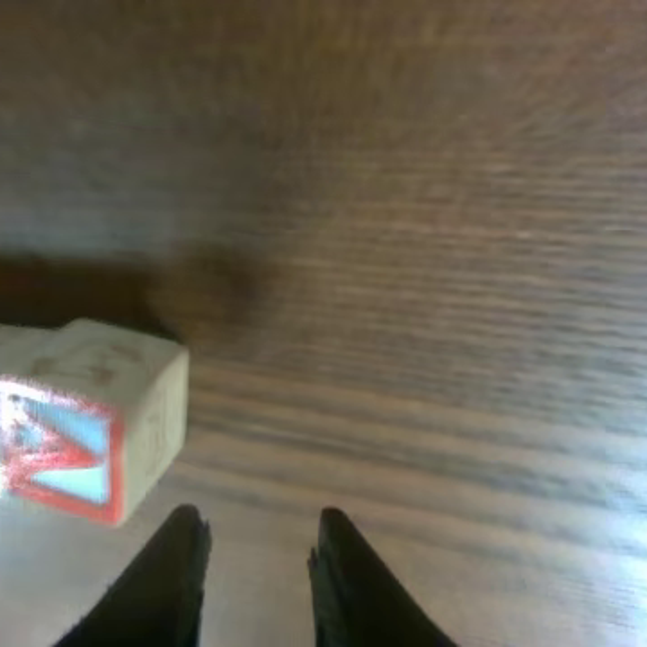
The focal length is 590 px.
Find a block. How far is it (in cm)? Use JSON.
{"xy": [87, 401], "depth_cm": 11.4}
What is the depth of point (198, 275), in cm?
13.1
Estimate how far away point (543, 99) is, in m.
0.098
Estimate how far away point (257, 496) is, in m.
0.150
